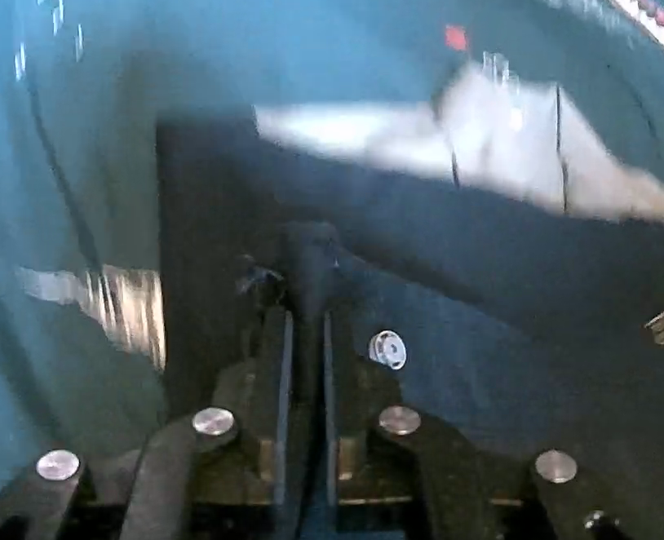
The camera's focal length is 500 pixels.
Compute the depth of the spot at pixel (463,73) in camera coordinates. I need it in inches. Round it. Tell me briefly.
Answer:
15 inches from the camera.
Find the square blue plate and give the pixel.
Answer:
No square blue plate in view, so I can't say.
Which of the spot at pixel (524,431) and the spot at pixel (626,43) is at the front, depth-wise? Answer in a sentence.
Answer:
The spot at pixel (524,431) is the nearer one.
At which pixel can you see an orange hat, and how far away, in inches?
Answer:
This image doesn't seem to have an orange hat in it.
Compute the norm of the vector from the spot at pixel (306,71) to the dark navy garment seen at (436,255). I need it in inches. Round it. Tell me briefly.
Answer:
Around 6 inches.
